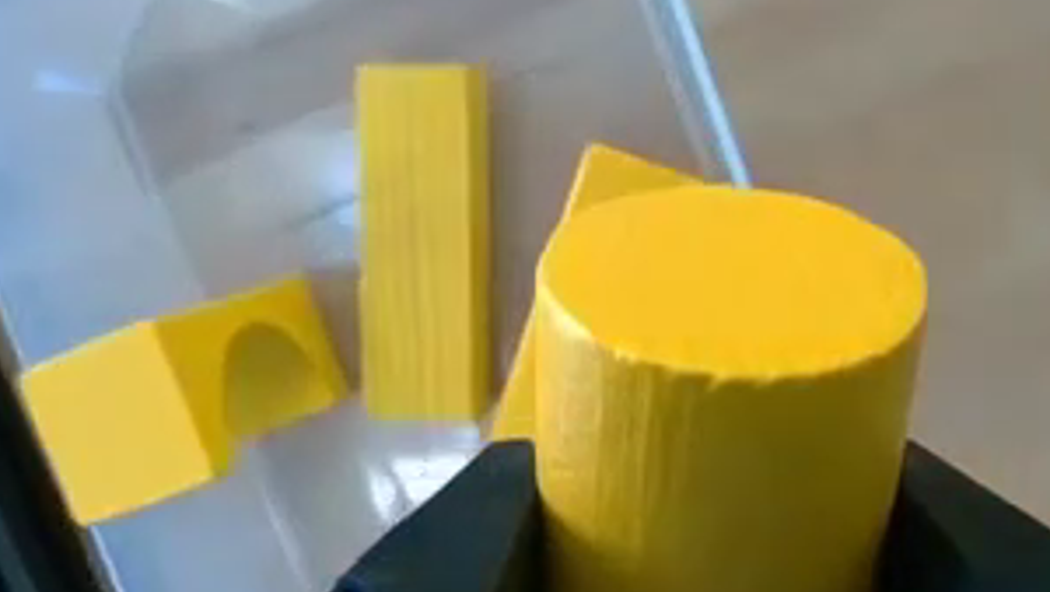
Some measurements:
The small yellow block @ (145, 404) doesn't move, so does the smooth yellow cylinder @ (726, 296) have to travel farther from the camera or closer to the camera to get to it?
farther
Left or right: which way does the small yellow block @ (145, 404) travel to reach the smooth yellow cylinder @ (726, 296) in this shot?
right
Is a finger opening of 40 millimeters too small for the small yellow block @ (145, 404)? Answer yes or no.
no
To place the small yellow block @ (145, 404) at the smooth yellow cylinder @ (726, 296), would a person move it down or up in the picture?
up
